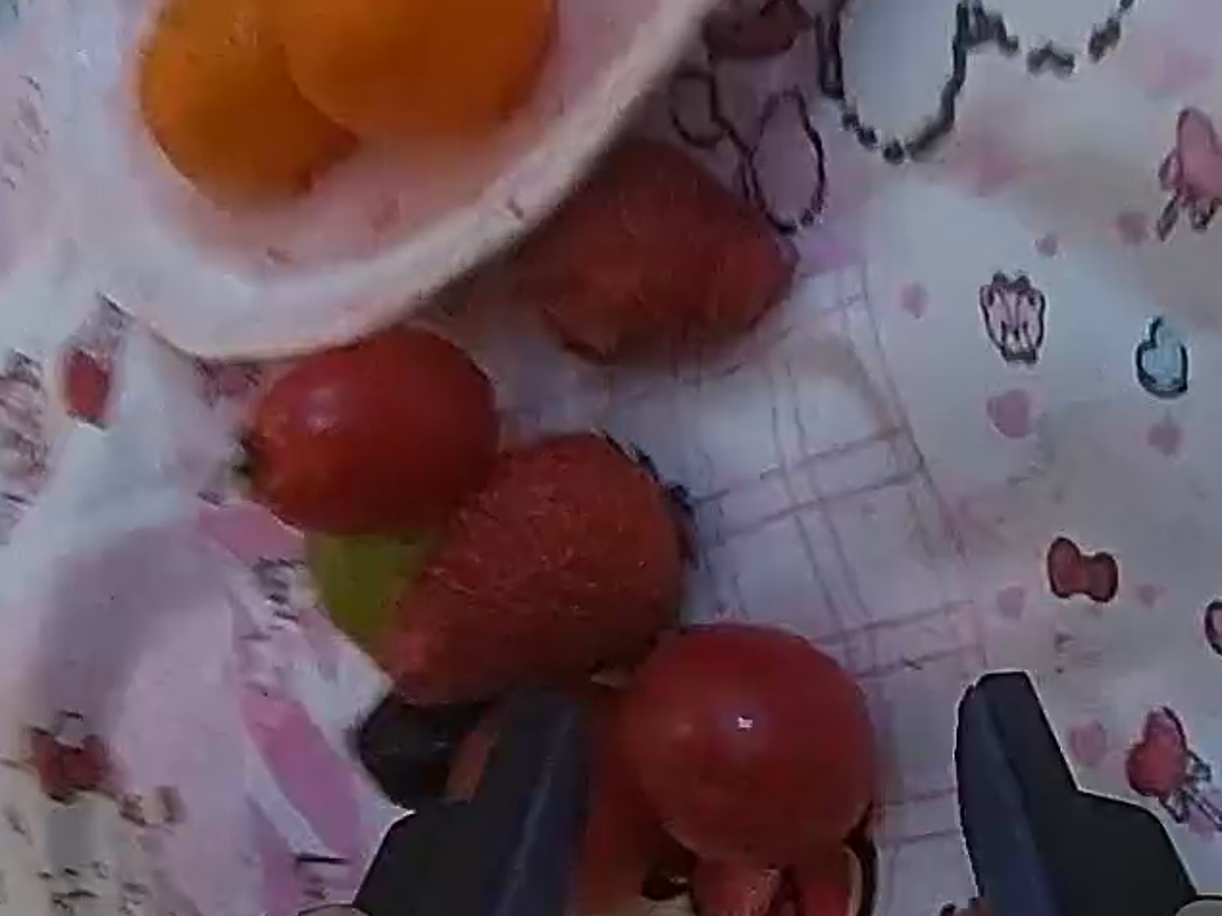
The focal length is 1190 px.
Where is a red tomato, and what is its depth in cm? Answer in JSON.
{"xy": [366, 437], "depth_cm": 14.9}
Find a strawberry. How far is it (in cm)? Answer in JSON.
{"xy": [549, 576], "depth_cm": 14.7}
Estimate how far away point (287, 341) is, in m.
0.169
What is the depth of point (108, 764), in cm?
21.6
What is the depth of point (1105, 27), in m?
0.125
